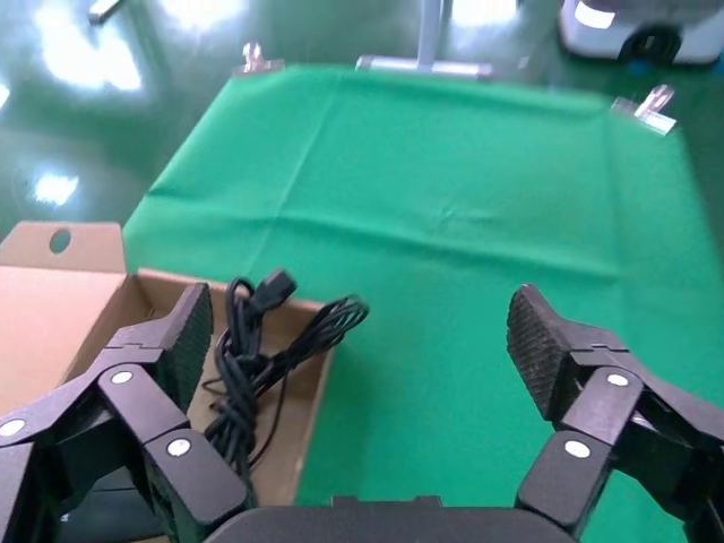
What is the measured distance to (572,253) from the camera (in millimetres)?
505

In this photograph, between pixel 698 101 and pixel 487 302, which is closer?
pixel 487 302

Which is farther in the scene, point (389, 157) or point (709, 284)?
point (389, 157)

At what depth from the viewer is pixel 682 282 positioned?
1.598 feet

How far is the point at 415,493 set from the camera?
1.173ft

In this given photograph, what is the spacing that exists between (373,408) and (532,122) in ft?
1.442

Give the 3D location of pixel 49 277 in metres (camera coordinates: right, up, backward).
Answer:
(-0.297, -0.006, -0.447)

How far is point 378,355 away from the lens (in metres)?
0.426

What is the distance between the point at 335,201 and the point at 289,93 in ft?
0.725

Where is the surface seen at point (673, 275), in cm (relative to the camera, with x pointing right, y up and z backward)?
(30.0, -0.4, -49.2)

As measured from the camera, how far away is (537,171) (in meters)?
0.582

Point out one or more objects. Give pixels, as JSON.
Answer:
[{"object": "cord", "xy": [252, 362]}]

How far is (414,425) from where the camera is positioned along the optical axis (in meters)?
0.390

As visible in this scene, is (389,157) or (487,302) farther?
(389,157)

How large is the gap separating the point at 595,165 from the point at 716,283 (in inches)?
7.21

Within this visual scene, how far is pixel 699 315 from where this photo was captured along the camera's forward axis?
464mm

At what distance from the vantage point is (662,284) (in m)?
0.484

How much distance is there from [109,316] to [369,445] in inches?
9.86
